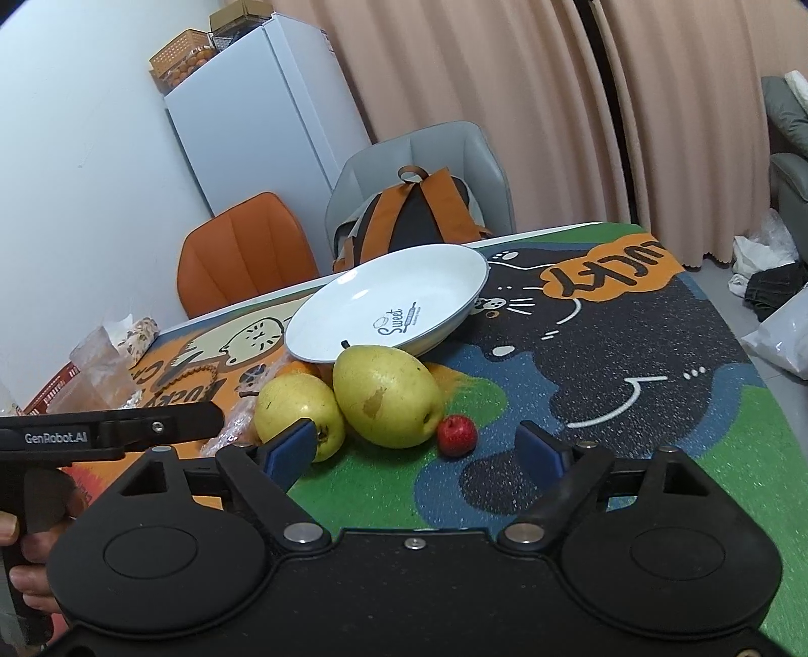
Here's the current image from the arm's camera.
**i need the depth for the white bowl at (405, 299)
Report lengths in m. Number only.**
0.405

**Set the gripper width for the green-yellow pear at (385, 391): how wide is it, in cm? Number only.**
6.6

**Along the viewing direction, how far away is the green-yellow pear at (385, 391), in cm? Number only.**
21.0

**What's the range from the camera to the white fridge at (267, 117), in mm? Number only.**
979

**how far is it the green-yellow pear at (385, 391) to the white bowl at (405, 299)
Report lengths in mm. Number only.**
207

